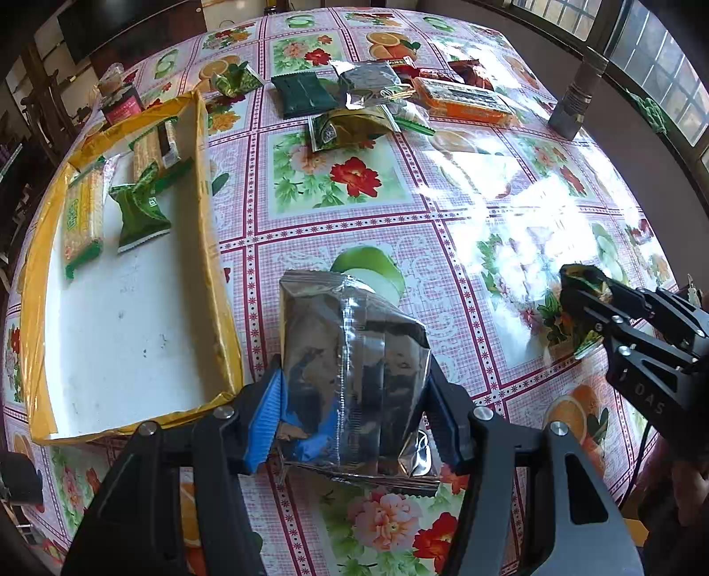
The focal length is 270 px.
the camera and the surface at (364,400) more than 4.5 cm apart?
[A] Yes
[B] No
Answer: A
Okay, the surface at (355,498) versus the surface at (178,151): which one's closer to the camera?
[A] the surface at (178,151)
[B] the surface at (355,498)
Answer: B
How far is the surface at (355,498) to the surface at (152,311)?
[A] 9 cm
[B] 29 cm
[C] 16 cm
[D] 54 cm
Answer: C
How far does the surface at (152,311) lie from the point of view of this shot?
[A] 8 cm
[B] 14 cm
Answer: B
